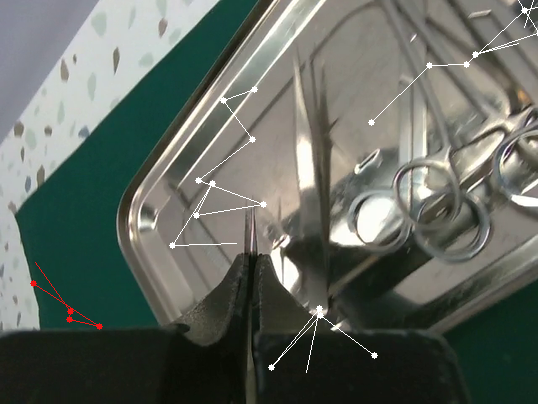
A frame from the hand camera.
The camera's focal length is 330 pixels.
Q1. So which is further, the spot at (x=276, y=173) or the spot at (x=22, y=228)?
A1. The spot at (x=22, y=228)

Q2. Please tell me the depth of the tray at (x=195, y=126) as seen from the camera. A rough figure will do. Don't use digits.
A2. One hundred ninety-seven millimetres

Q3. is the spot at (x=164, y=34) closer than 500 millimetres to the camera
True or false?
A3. True

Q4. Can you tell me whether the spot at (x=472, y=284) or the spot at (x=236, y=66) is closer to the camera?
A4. The spot at (x=472, y=284)

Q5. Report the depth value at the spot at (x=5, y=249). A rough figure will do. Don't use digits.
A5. Three hundred forty-three millimetres

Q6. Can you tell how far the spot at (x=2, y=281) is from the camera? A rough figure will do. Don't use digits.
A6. Three hundred forty-nine millimetres

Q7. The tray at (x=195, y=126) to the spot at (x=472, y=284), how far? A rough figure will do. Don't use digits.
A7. One hundred sixty-three millimetres

